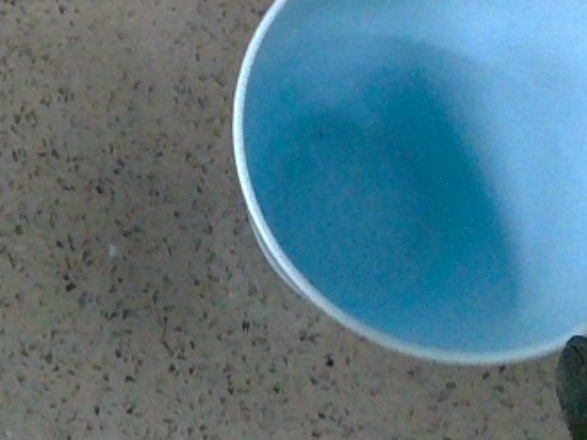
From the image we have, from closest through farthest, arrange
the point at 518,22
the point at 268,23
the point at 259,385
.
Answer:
1. the point at 268,23
2. the point at 518,22
3. the point at 259,385

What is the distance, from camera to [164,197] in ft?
0.64

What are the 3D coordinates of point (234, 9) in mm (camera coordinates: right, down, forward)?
(-18, -63, 209)

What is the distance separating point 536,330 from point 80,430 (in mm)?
117

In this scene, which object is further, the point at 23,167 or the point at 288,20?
the point at 23,167

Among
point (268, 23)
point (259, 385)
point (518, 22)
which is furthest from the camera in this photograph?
point (259, 385)

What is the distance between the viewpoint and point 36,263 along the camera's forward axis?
0.610ft

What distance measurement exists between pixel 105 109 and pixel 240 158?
0.10m

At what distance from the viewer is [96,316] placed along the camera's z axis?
18.6 cm

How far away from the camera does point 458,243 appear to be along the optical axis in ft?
0.66

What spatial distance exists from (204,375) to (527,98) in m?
0.10

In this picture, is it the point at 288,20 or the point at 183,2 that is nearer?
the point at 288,20

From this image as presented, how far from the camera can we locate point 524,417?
20.0 cm

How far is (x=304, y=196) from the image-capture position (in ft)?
0.66

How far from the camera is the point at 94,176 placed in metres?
0.19

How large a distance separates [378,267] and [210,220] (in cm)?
4.8

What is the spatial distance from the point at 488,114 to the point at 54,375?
0.13 metres

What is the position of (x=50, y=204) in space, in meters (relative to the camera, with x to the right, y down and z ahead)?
(-0.067, -0.004, 0.190)

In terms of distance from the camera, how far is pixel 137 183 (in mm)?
195

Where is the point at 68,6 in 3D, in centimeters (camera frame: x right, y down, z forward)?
(-6.7, -6.3, 20.1)

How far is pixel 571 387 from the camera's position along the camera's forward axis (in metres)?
0.10
